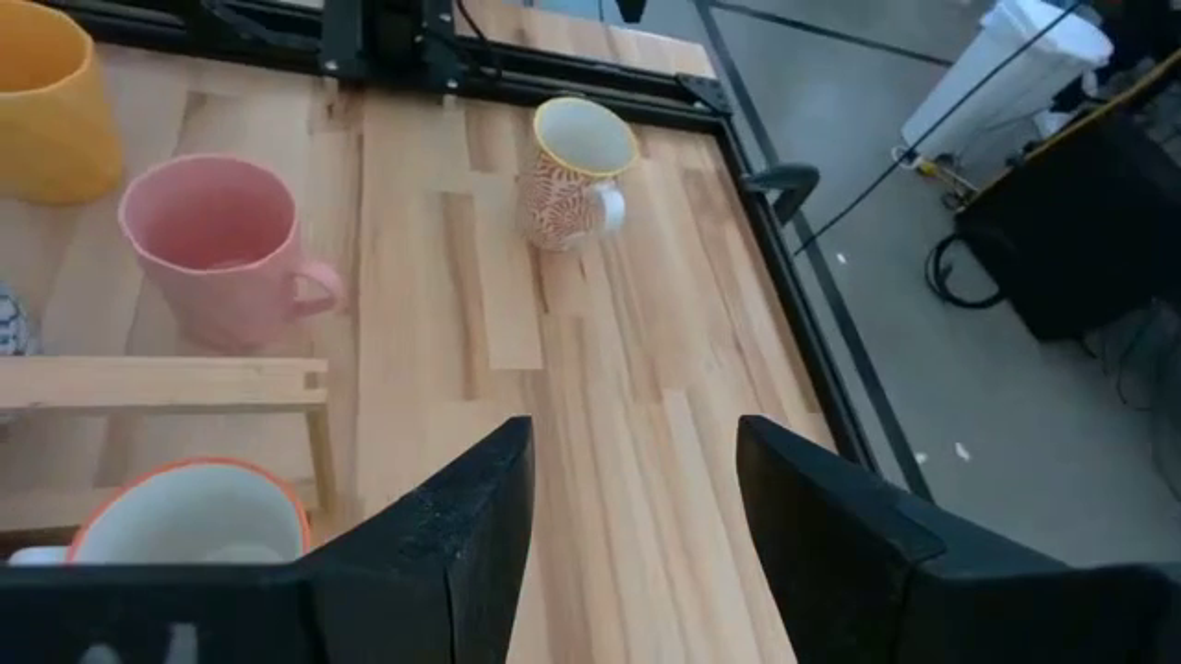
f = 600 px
To reach the cup, does the red-rimmed mug at (207, 513) need to go left or right, judging by the image?

Right

Quick one: in the image, is the pink mug at (207, 209) right of the cup or left of it?

Left

Destination is the red-rimmed mug at (207, 513). Moving the cup there: closer to the camera or farther from the camera?

Closer

